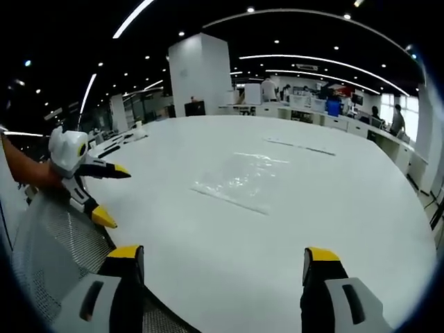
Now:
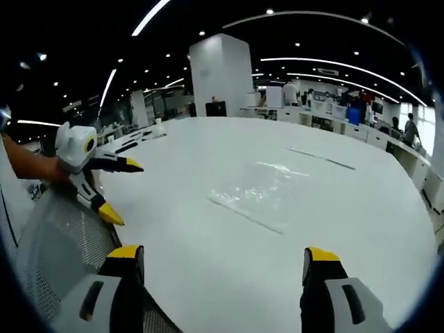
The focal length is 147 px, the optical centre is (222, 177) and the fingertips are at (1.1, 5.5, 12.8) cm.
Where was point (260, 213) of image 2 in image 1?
[244, 198]
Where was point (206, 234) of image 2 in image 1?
[193, 221]
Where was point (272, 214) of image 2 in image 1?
[256, 197]
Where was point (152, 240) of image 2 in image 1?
[143, 236]
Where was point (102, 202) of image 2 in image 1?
[95, 205]
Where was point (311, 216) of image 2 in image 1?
[294, 197]
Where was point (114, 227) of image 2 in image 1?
[106, 230]
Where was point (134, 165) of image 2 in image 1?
[122, 171]
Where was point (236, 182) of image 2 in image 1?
[218, 172]
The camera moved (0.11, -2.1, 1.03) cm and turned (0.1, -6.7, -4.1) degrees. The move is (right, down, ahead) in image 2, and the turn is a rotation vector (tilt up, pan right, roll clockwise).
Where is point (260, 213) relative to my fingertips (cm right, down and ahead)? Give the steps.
Same point in image 1: (244, 198)
Lens distortion: too large to triangulate
Depth ~ 25.2 cm
Right of the camera ~ 6.8 cm
Down from the camera ~ 6.6 cm
From the fingertips = (right, down, depth) - fingertips = (6.8, 6.6, 25.2) - (1.1, 5.5, 12.8) = (5.7, 1.1, 12.4) cm
Between the fingers? no
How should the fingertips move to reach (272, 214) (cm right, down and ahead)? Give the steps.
Same point in image 1: (256, 197)
Lens distortion: too large to triangulate
Depth ~ 24.9 cm
Right of the camera ~ 9.1 cm
Down from the camera ~ 6.7 cm
From the fingertips = (right, down, depth) - fingertips = (9.1, 6.7, 24.9) - (1.1, 5.5, 12.8) = (8.0, 1.2, 12.1) cm
Between the fingers? no
